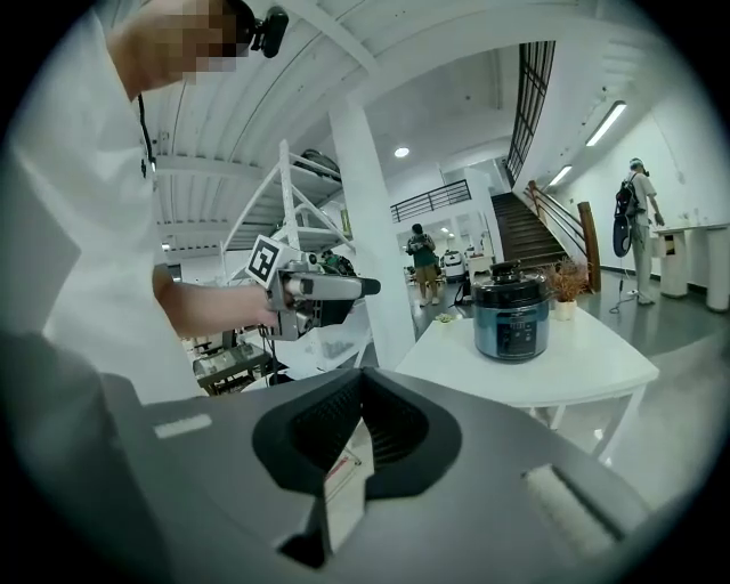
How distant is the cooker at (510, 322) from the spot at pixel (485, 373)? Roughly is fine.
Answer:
0.17 meters
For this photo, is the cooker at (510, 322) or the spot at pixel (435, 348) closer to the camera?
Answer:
The cooker at (510, 322)
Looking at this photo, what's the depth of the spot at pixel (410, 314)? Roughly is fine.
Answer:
1.27 meters
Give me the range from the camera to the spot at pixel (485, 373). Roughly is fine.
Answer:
0.41 meters
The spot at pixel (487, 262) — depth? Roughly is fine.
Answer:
2.41 meters
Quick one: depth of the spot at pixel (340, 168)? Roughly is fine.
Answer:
1.13 meters
